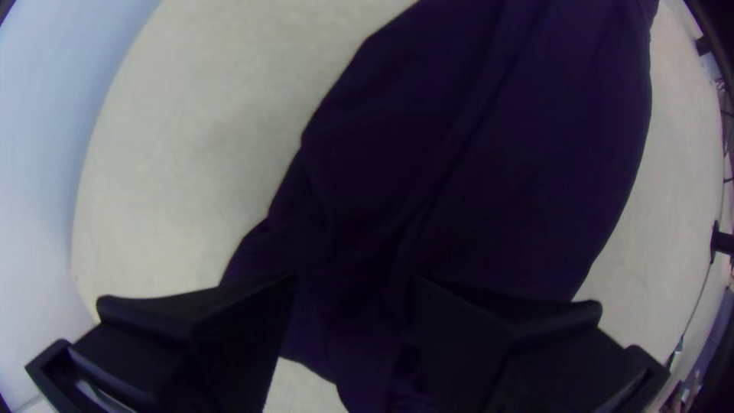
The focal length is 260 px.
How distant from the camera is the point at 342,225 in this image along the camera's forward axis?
12.5cm

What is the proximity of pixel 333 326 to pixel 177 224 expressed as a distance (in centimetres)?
13.1

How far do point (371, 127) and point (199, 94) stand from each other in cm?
12.7

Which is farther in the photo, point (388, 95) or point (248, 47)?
point (248, 47)

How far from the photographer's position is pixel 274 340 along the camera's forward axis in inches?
3.28

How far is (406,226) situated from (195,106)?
16.0 centimetres

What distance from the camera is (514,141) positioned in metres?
0.116

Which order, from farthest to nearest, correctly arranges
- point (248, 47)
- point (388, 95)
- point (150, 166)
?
point (150, 166)
point (248, 47)
point (388, 95)

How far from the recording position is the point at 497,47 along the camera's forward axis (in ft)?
0.366

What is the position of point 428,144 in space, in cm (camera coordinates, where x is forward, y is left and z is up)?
(12.1, -3.9, 3.3)

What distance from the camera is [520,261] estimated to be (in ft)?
0.387

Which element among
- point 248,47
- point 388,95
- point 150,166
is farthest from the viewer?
point 150,166

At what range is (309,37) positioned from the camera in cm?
13.5

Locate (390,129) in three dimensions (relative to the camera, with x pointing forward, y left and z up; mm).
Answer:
(121, -20, 39)

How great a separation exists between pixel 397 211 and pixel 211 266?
0.126 m

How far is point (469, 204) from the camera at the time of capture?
0.397 feet

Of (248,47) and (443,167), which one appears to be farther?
(248,47)

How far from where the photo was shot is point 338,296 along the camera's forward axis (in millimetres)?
127

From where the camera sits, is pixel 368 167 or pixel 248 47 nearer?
pixel 368 167

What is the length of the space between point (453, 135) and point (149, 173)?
0.215m

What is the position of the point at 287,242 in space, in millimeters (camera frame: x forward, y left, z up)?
(128, 31, -15)

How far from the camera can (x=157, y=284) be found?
0.565 feet
